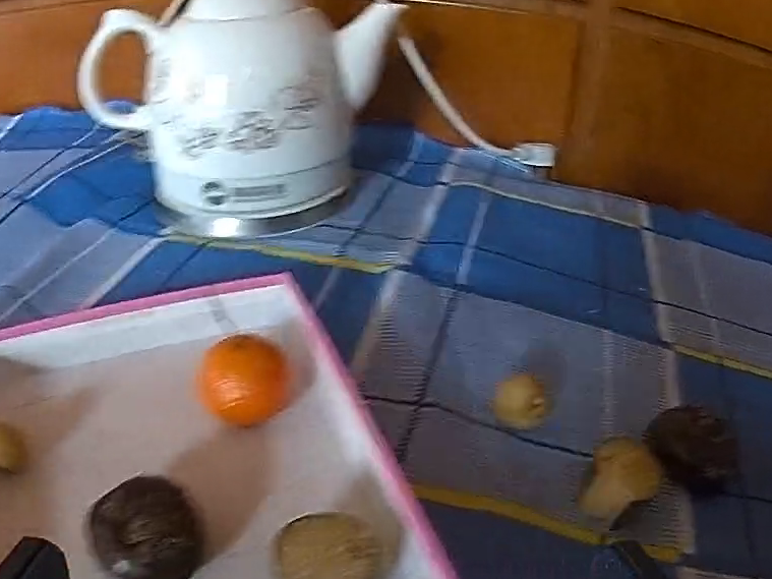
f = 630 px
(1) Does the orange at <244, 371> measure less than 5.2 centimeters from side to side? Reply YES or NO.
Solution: YES.
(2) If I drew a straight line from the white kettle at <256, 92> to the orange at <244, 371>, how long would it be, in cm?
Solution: 20.1 centimeters.
